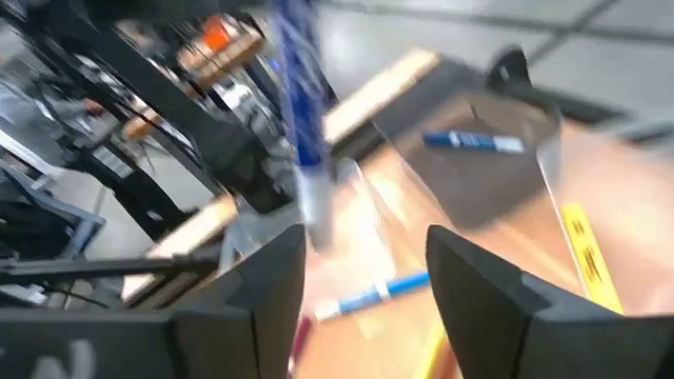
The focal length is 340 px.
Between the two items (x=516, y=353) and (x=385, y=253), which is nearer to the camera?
(x=516, y=353)

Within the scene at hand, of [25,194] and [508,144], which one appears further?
[25,194]

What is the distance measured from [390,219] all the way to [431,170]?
88 millimetres

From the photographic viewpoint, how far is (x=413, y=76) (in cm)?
63.2

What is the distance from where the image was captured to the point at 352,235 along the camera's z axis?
0.451 metres

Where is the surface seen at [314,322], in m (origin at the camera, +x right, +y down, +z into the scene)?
(-0.024, 0.154, 0.388)

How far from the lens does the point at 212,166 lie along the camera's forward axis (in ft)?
1.443

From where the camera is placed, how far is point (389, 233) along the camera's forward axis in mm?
423

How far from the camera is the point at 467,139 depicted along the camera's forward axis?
1.457ft

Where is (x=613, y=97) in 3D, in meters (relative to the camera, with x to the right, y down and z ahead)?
(1.201, -0.392, 1.455)

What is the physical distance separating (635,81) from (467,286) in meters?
1.922

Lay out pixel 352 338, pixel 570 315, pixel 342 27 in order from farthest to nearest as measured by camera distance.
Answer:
pixel 342 27 → pixel 352 338 → pixel 570 315

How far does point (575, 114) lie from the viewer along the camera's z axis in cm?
38.5

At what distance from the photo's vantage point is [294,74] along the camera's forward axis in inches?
3.66

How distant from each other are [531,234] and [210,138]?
389 mm

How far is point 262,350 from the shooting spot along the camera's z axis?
0.063 m

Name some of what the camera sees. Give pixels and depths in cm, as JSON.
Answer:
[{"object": "blue marker", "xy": [300, 116], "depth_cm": 9.7}]

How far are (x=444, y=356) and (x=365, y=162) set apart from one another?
0.314 meters
